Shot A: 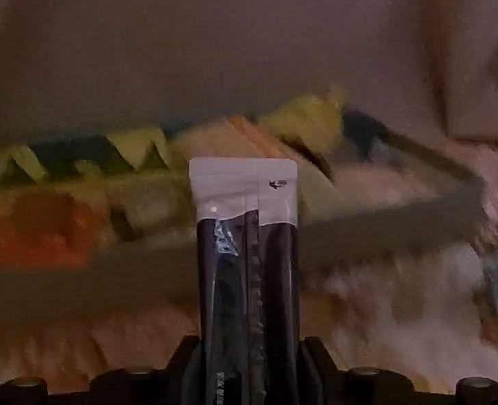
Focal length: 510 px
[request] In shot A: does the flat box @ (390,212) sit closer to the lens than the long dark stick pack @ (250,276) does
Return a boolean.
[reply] false
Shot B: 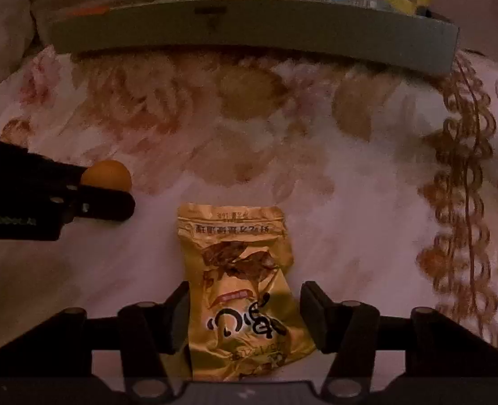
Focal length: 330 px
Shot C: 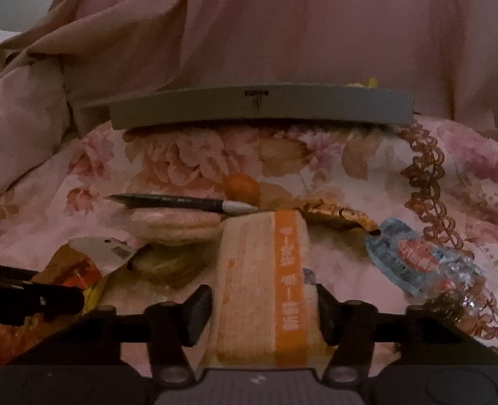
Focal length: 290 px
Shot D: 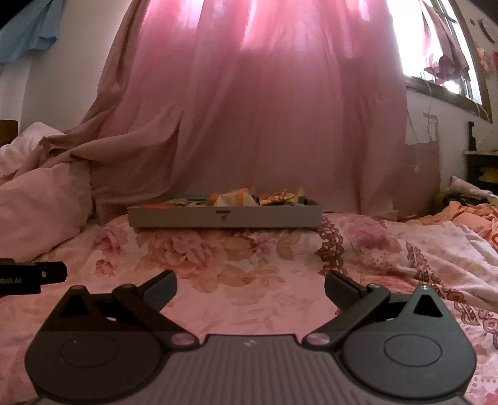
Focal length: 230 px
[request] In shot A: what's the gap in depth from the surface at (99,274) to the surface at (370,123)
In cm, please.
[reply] 21.0 centimeters
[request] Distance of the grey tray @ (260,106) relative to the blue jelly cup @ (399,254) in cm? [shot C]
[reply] 18.9 centimeters
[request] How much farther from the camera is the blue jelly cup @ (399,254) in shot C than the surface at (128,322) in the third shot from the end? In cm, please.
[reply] 12.0 centimeters
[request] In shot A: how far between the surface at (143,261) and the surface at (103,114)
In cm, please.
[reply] 29.4 centimeters
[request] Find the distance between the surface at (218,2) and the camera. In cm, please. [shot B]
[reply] 19.3 centimeters
